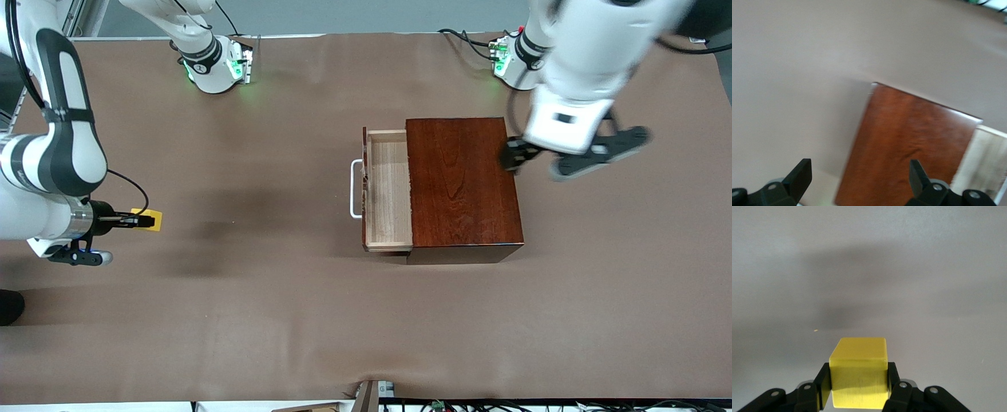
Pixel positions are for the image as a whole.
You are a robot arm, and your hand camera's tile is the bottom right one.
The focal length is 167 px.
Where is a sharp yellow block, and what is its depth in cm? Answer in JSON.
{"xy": [859, 377], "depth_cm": 13.7}
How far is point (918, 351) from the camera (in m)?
0.382
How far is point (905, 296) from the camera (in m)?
0.334
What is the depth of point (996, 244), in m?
0.284
